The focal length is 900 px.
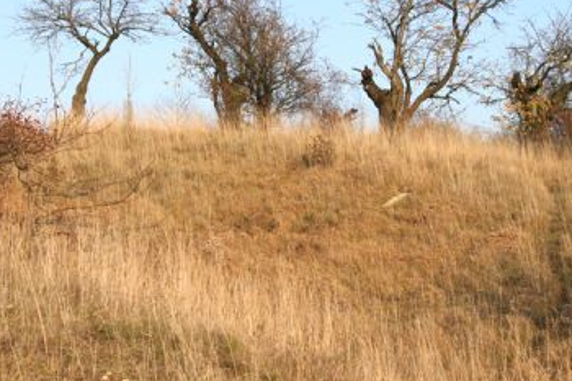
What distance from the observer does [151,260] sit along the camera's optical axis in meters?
11.0

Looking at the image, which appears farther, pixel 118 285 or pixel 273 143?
pixel 273 143

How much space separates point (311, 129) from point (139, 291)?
11.4 meters

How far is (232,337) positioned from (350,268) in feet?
20.6

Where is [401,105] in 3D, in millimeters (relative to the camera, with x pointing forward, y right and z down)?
(22770, 2881, -2134)

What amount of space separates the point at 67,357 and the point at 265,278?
6.27 metres

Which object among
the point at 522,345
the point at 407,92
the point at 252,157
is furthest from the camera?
the point at 407,92

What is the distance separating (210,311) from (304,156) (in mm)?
9594

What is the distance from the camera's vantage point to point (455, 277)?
1296cm

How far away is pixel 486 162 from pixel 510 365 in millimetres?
7298

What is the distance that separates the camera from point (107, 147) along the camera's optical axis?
1883cm

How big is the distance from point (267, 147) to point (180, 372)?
12.5 m

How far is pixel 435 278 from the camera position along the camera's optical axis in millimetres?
13005

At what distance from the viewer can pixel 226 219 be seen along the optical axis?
15.4 m

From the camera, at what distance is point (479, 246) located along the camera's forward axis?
13740 mm

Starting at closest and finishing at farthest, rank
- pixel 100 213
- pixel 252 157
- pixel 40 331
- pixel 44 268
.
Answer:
pixel 40 331, pixel 44 268, pixel 100 213, pixel 252 157

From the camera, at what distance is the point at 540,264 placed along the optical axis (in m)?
12.9

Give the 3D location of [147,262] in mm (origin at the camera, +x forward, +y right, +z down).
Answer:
(11611, -1777, 925)

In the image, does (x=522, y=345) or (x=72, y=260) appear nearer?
(x=72, y=260)

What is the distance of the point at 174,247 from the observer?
13.5m

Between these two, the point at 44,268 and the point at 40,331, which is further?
the point at 44,268

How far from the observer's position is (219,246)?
14046 mm

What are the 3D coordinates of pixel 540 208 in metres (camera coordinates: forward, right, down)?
(14.83, 4.08, 0.28)
